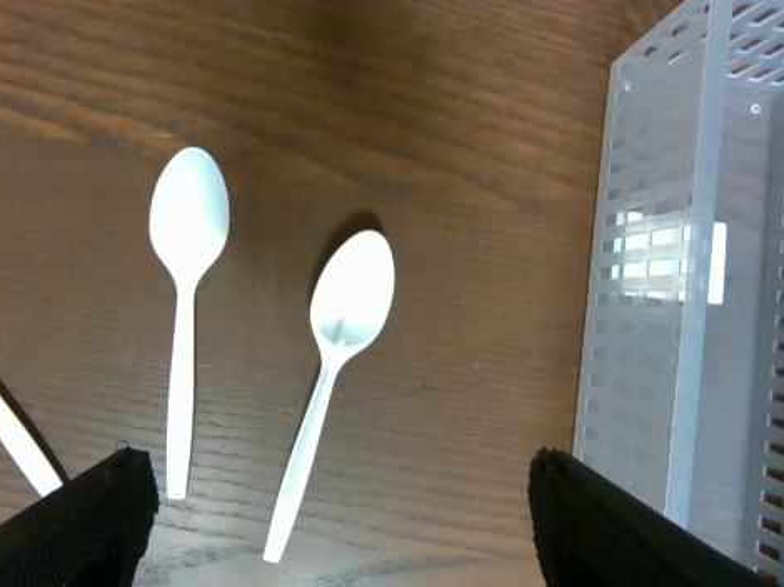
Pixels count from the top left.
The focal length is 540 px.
Input: The spoon near (356, 284): still ahead of the fingertips after they advance 30 cm in the direction they face?
Output: no
Input: closer to the fingers: the white basket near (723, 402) or the white handle near (7, 426)
Output: white handle
Input: Tell me the sideways offset of the spoon near (356, 284) relative to the end effector. In cm, please. Just the number. Count right as positive.
Output: 1.0
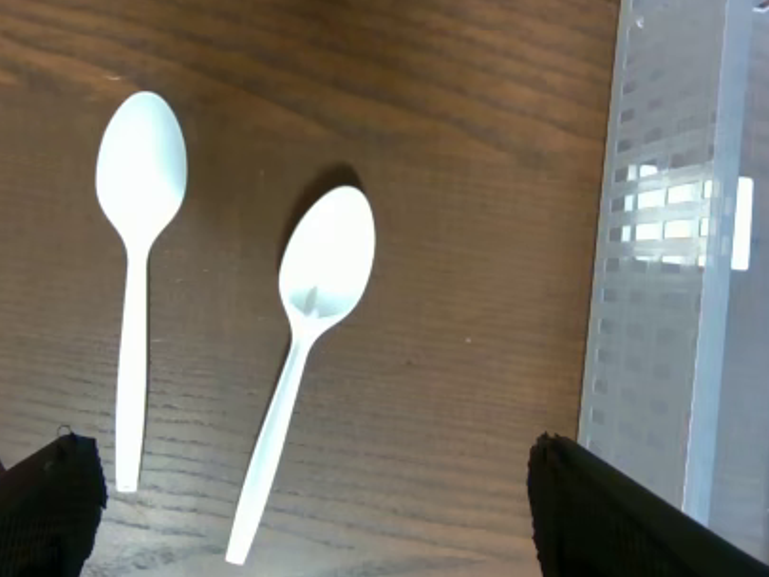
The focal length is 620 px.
Input: The white basket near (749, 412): still ahead of the fingertips after they advance 30 cm in the direction they face?
Output: no
Input: Tell me the sideways offset of the spoon near (331, 247) relative to the end effector. In cm, please. Just the number. Count right as positive.
Output: 1.0
